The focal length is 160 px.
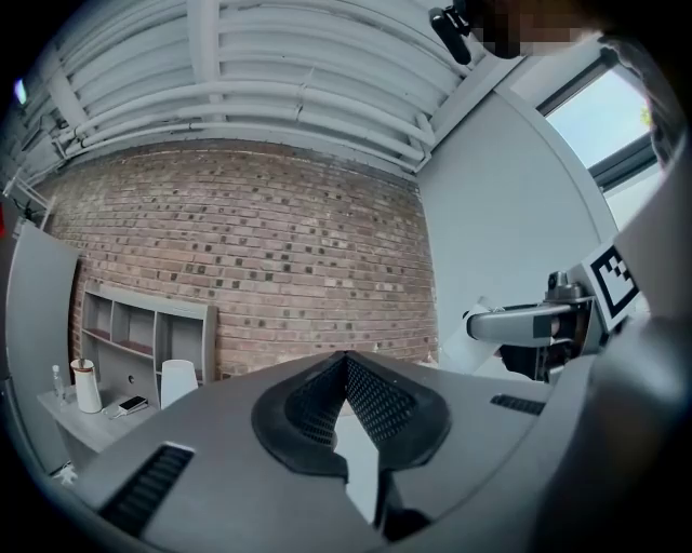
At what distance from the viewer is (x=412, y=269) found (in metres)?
1.108

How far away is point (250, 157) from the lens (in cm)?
89.8

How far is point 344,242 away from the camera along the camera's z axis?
975 millimetres

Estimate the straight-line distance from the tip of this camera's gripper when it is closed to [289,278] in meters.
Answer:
0.768

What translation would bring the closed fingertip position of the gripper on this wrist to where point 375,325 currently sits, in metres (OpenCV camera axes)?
(0.174, 0.239, 0.808)

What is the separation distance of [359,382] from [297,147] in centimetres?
147.3

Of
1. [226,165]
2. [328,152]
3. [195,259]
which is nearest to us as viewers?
[195,259]

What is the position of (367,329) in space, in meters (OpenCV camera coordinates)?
(0.128, 0.310, 0.894)

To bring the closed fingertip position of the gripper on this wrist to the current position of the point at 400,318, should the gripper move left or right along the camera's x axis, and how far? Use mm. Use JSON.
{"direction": "right", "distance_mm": 347}

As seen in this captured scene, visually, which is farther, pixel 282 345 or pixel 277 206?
pixel 277 206

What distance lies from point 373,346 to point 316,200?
3.139ft

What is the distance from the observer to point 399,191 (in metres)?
1.275

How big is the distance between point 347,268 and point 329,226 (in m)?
0.282

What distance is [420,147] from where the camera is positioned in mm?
1050

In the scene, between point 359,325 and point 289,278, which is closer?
point 289,278

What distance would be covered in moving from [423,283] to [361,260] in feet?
1.658

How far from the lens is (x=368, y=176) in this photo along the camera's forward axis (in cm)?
119.6

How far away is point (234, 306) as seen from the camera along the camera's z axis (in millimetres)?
697

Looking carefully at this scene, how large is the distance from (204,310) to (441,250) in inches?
58.57

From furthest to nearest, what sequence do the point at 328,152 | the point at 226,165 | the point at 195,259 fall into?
the point at 328,152 > the point at 226,165 > the point at 195,259

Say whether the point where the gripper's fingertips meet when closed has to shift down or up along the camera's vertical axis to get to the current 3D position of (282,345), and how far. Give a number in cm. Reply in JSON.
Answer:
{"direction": "down", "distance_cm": 28.7}

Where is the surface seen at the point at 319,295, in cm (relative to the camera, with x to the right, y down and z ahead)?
(-13.1, 10.6, 85.0)

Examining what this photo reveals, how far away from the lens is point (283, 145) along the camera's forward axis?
3.318ft

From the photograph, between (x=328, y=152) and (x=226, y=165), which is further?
(x=328, y=152)

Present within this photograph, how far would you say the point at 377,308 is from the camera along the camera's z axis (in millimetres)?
948

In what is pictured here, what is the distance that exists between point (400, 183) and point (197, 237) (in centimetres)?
156.8

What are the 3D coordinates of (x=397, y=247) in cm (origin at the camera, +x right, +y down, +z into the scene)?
(37.1, -19.4, 110.5)
